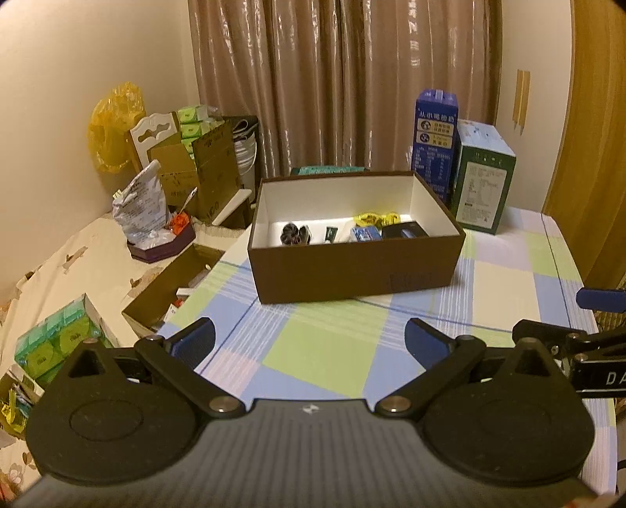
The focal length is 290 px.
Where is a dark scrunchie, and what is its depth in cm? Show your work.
Pixel: (294, 233)
Edge pixels: (281, 234), (310, 234)
Size in the image = 310 - 281 = 29 px
Real size ≈ 5.6 cm
Depth = focal length · real size / size in the image = 290 · 5.6 / 29 = 56.0 cm
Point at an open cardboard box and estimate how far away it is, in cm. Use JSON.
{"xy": [172, 285], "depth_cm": 80.0}
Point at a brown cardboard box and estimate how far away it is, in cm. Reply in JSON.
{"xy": [352, 270], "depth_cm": 43.2}
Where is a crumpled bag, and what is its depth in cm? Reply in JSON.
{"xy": [139, 207], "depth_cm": 103.7}
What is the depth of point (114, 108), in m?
1.085
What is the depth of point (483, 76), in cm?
102.5
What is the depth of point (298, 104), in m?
1.523
